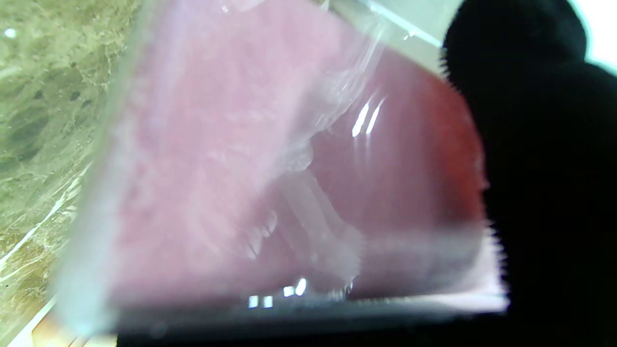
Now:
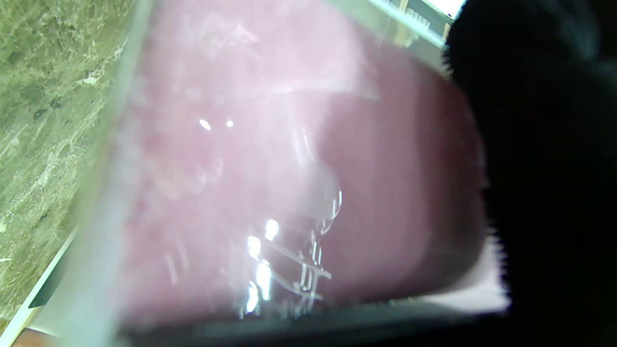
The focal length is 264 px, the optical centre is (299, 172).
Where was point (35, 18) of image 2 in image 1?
out of view
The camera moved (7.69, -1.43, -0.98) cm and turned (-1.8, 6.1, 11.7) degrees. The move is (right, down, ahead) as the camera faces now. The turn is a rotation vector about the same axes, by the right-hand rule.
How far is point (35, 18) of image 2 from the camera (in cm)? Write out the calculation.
Same point in image 1: out of view, so can't triangulate
Depth by eye ~ 17.4 cm
